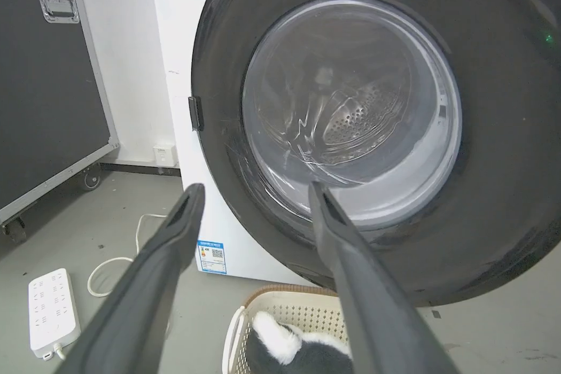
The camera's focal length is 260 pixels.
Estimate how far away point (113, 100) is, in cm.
115.3
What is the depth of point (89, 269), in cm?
76.0
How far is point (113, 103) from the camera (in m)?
1.16
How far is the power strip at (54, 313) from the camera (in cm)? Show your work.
True size ≈ 10.9 cm
Edges: (28, 319), (75, 310)
Size in pixels = sqrt((75 - 28)^2 + (319 - 310)^2) = 48 px
Distance = focal length * true size / size in pixels = 260 * 10.9 / 48 = 59.0 cm
